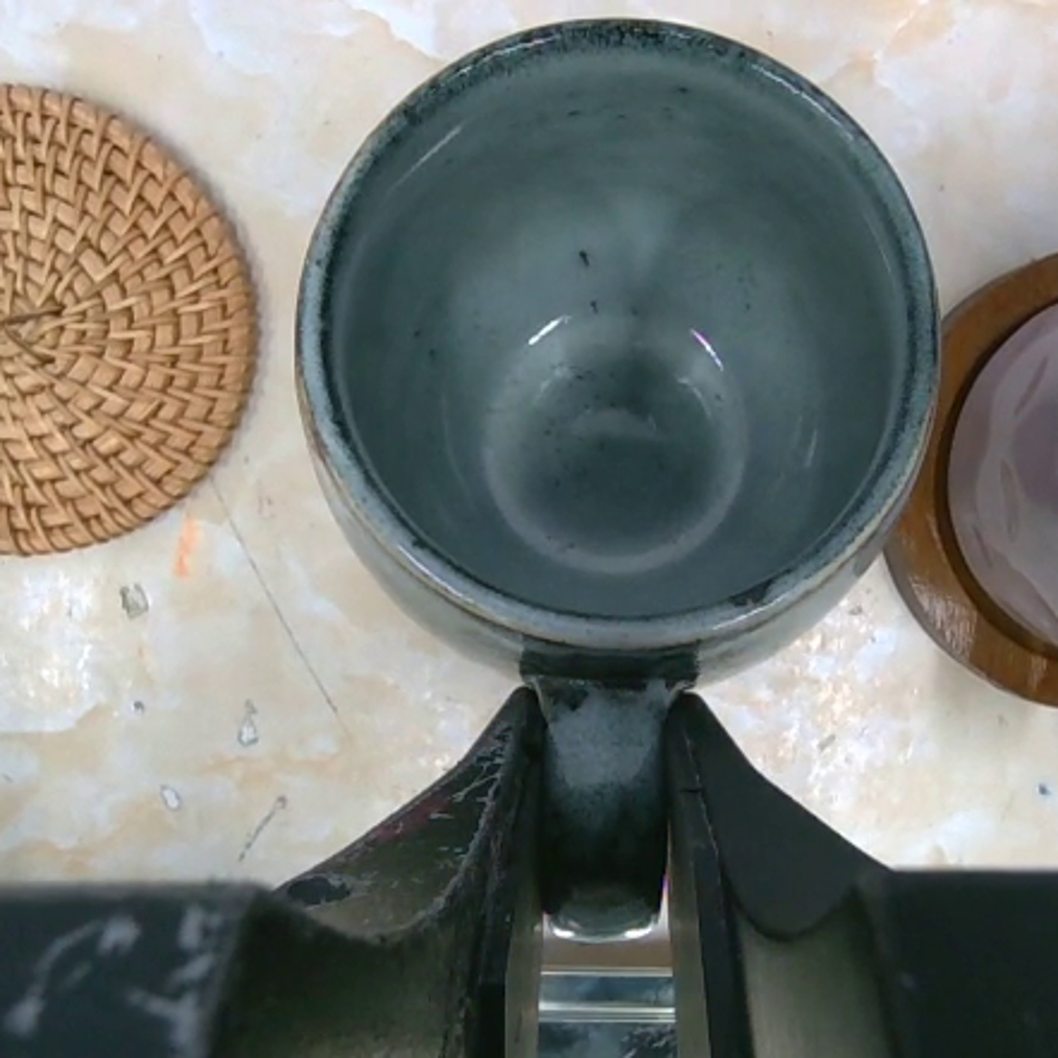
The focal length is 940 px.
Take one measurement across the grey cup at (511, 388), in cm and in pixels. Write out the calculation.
True size ≈ 7.5 cm
Edges: (307, 261), (839, 593)
Apparent size = √((839 - 307)² + (593 - 261)²) = 627 px
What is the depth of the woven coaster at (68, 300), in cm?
19.7
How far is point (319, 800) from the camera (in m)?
0.22
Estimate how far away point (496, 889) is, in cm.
7.6
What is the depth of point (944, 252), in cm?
21.9
